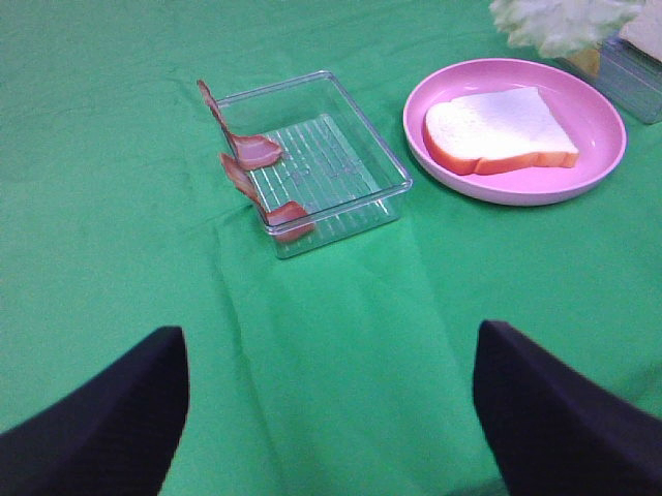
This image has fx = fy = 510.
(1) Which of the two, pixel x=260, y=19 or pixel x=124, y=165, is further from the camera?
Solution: pixel x=260, y=19
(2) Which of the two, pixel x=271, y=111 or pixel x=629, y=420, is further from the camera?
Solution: pixel x=271, y=111
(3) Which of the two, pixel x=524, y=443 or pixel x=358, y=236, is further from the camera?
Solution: pixel x=358, y=236
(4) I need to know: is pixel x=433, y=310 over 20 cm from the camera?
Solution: yes
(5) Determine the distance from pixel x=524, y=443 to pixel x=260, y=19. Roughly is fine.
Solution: 72 cm
